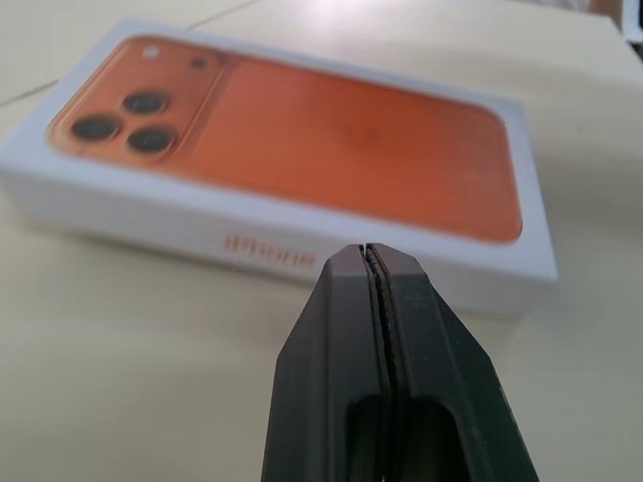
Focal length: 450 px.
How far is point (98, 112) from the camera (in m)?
0.159
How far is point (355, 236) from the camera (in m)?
0.135
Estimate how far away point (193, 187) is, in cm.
14.0
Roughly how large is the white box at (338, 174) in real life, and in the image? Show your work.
True size ≈ 18.3 cm
Opposite edges: (35, 109), (544, 218)
Size in the image = √((544 − 35)² + (218 − 109)²) = 521 px
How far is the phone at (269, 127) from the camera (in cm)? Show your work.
True size ≈ 16.6 cm
Opposite edges: (80, 89), (513, 178)
Size in the image = √((513 − 80)² + (178 − 89)²) = 442 px
Depth = focal length × true size ÷ size in the image = 450 × 16.6 ÷ 442 = 16.9 cm
